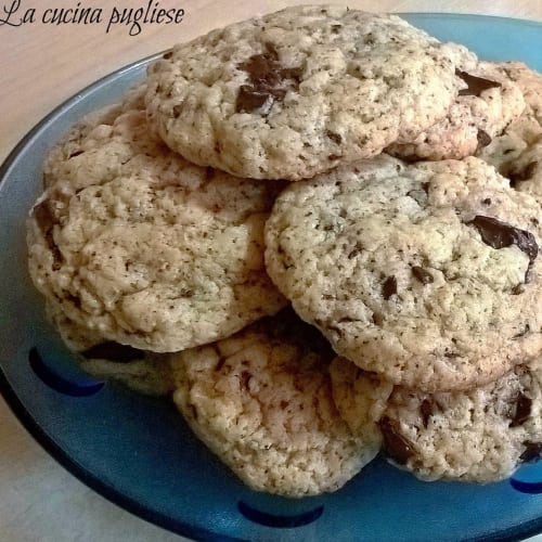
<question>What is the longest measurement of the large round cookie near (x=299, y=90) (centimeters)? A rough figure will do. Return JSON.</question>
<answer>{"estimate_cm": 8}</answer>
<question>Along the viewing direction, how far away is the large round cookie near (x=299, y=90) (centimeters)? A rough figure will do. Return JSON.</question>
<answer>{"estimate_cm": 31}</answer>
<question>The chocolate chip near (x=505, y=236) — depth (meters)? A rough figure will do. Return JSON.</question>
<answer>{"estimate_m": 0.30}</answer>
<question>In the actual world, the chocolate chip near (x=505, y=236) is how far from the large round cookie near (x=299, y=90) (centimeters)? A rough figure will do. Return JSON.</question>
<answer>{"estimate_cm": 6}</answer>
